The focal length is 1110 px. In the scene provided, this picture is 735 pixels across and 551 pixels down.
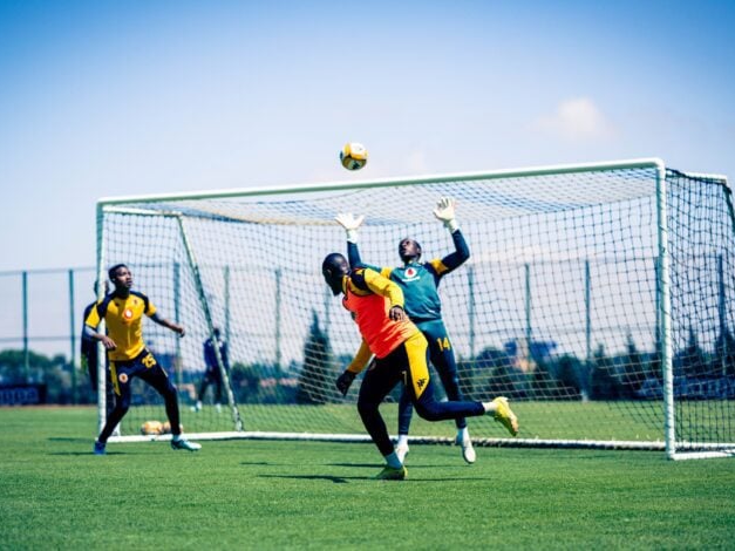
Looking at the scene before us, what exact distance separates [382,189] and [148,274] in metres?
5.88

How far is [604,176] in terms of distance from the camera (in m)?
13.1

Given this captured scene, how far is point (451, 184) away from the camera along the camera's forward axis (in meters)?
14.1

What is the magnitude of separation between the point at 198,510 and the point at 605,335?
20.5 meters

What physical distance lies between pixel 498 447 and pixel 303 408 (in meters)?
9.07

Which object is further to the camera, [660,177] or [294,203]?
[294,203]

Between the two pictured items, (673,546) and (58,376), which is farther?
(58,376)

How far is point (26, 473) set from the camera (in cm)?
1072

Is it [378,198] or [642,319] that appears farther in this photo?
[642,319]

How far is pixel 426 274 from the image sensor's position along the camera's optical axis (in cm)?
1178

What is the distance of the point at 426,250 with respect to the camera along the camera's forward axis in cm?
1660

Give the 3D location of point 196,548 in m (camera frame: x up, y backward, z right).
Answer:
(-1.52, -6.17, -0.96)

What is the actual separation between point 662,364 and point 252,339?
17641 millimetres

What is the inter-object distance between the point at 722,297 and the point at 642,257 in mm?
1371

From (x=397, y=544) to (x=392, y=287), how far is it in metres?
3.20

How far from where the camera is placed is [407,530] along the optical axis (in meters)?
6.71

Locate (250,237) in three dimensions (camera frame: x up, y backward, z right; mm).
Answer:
(622, -18048, -1914)

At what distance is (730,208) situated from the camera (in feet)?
43.9

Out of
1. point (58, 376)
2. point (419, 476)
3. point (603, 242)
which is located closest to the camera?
point (419, 476)

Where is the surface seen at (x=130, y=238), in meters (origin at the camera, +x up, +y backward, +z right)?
(0.57, -17.02, -3.65)

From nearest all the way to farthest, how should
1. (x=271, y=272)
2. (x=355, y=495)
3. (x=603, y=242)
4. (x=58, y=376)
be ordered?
1. (x=355, y=495)
2. (x=603, y=242)
3. (x=271, y=272)
4. (x=58, y=376)

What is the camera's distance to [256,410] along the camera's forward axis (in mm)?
25043

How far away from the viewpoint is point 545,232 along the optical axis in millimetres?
15708
